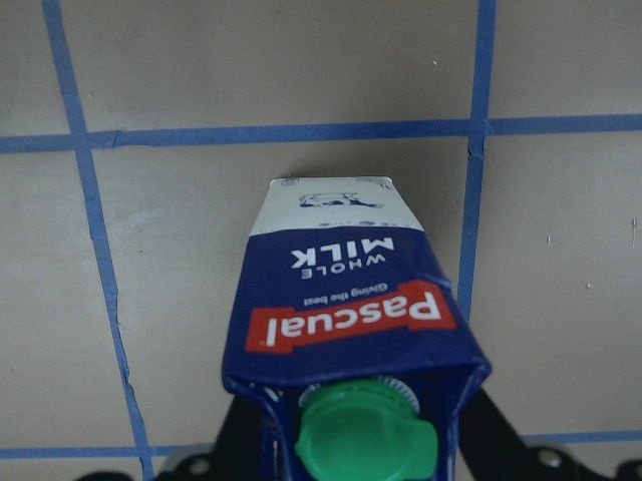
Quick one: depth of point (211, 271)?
Approx. 305 mm.
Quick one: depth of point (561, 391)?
Approx. 338 mm.
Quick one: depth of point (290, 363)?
Approx. 122 mm.
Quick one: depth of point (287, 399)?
Approx. 120 mm.
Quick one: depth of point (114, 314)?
Approx. 316 mm.
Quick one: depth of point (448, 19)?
Approx. 252 mm.
